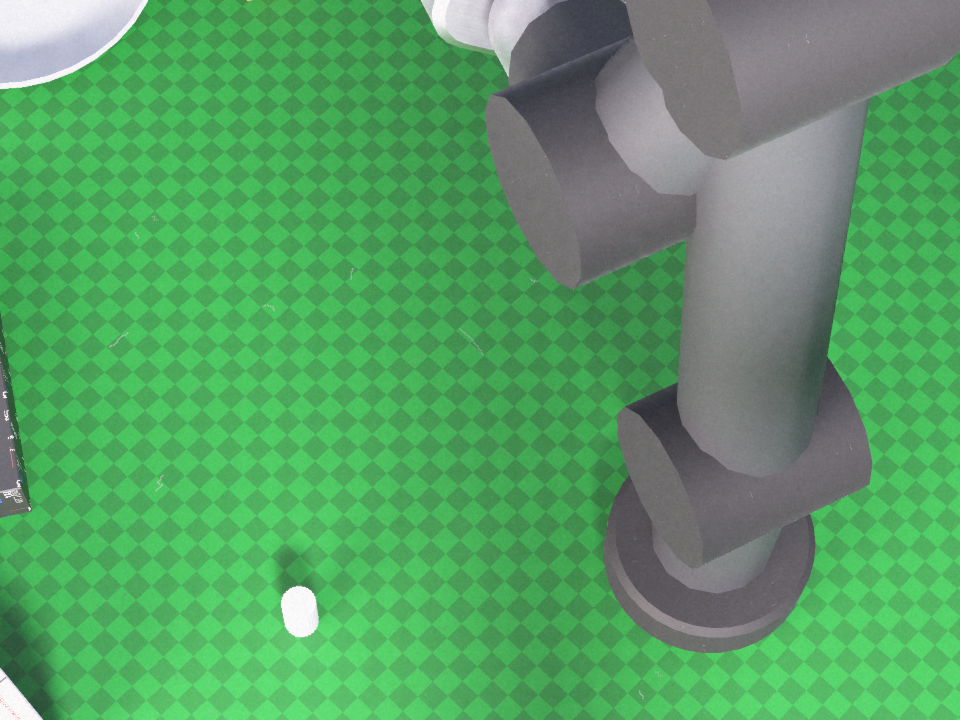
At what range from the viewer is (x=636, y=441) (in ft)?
3.313

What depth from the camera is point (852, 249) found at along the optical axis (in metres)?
1.238

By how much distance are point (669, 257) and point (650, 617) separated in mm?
231

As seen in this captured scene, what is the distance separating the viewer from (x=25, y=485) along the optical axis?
1151mm

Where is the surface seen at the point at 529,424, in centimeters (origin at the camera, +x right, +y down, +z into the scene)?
(2.8, 3.6, 118.7)

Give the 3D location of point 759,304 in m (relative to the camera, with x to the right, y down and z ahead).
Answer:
(0.113, -0.022, 0.858)

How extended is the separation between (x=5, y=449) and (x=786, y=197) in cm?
51.2

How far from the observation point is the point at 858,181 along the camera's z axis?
1257 millimetres

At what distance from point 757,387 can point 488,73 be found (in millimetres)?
431

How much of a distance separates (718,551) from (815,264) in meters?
0.197

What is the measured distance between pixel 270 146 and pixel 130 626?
303mm

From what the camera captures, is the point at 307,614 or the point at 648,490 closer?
the point at 648,490

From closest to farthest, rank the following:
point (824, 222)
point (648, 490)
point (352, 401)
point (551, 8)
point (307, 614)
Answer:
point (824, 222)
point (551, 8)
point (648, 490)
point (307, 614)
point (352, 401)

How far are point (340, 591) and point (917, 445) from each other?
0.332m

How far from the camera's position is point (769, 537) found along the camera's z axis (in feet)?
3.459

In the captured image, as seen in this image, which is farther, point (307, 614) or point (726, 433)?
point (307, 614)

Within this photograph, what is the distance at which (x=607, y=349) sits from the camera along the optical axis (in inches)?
47.53

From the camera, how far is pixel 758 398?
0.918 m

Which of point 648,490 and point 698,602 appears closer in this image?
point 648,490

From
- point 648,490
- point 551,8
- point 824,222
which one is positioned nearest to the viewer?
point 824,222

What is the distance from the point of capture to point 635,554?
111.8cm

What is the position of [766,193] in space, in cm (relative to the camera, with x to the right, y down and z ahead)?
(10.8, -6.3, 79.7)

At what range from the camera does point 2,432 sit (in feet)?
3.738
